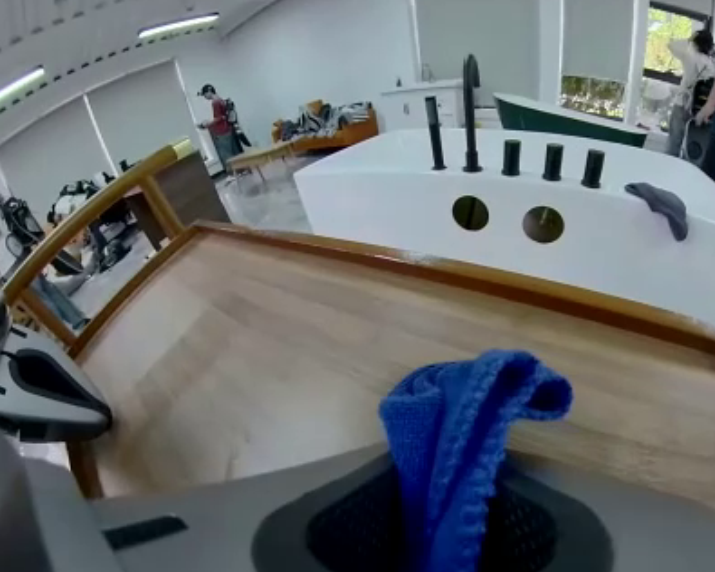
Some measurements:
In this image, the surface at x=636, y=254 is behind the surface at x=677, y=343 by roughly 36.4 cm.
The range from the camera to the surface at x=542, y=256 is 63.8 cm.
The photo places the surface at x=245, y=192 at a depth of 359.4 cm.
